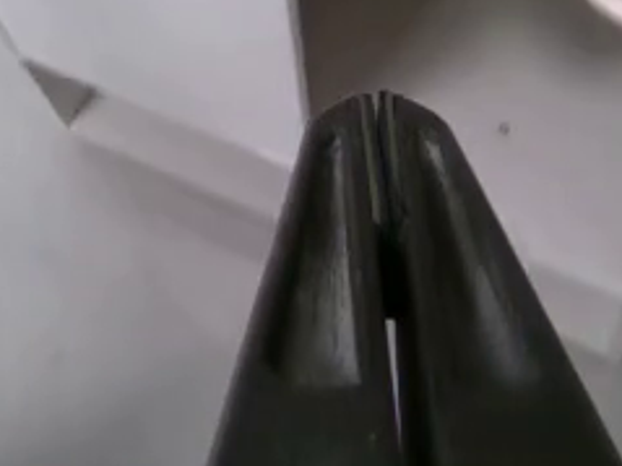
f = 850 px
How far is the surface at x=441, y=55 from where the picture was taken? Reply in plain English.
In camera coordinates, the surface at x=441, y=55 has a depth of 727 millimeters.

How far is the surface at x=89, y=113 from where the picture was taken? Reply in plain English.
In camera coordinates, the surface at x=89, y=113 has a depth of 888 millimeters.

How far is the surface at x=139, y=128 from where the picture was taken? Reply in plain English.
In camera coordinates, the surface at x=139, y=128 has a depth of 871 millimeters.

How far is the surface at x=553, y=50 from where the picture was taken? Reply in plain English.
In camera coordinates, the surface at x=553, y=50 has a depth of 716 millimeters.

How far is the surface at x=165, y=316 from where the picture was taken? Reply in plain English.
In camera coordinates, the surface at x=165, y=316 has a depth of 804 millimeters.

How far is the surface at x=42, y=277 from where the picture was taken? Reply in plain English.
In camera coordinates, the surface at x=42, y=277 has a depth of 827 millimeters.

